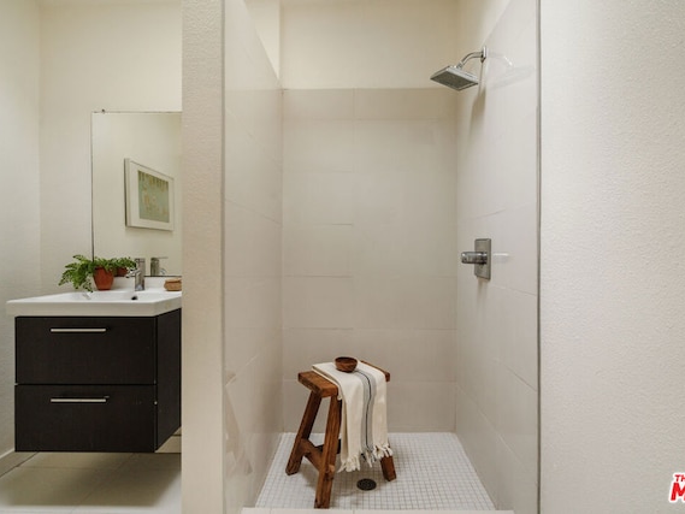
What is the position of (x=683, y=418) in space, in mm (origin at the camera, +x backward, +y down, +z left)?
(-633, 267, -563)

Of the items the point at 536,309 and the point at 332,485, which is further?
the point at 332,485

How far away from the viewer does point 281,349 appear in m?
2.10

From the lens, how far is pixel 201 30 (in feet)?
3.75

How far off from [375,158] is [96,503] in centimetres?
207

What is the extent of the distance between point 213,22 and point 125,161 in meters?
1.30

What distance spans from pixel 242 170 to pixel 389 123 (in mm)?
1062

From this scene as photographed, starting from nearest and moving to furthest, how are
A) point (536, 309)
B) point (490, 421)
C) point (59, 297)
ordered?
point (536, 309) < point (490, 421) < point (59, 297)

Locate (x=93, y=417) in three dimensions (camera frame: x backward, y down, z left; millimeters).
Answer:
(-1566, 657, 1021)

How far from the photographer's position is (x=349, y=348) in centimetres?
214

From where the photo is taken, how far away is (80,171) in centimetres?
214

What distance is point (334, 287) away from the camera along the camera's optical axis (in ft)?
6.98

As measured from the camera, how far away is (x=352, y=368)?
66.8 inches

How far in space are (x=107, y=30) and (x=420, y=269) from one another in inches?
86.6

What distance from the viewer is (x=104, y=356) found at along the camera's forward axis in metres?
1.58

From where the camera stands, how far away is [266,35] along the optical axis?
6.80ft

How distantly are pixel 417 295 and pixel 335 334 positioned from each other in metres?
0.50

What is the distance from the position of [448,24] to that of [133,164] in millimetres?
1923

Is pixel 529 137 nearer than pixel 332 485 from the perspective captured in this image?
Yes

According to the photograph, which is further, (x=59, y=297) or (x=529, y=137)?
(x=59, y=297)

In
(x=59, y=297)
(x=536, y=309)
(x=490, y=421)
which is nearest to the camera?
(x=536, y=309)

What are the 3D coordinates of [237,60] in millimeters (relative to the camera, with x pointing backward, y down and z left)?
(-1292, -663, 354)

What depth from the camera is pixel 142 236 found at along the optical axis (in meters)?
2.14
